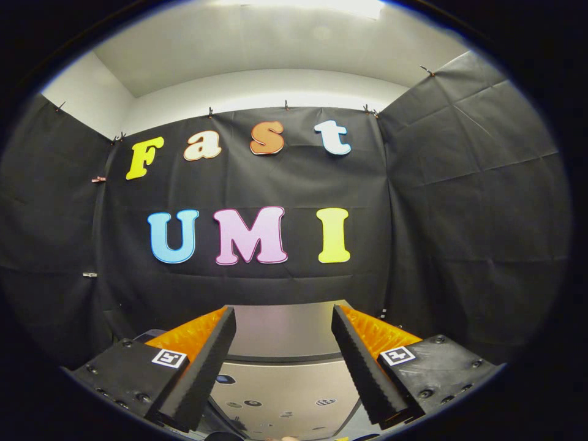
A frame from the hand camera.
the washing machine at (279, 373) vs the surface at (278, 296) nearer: washing machine at (279, 373)
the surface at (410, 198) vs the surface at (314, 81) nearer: surface at (410, 198)
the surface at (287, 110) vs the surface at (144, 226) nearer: surface at (144, 226)
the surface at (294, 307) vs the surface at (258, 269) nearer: surface at (294, 307)
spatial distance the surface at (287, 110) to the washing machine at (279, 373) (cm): 138
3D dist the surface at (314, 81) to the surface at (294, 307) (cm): 167
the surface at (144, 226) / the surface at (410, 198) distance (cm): 142
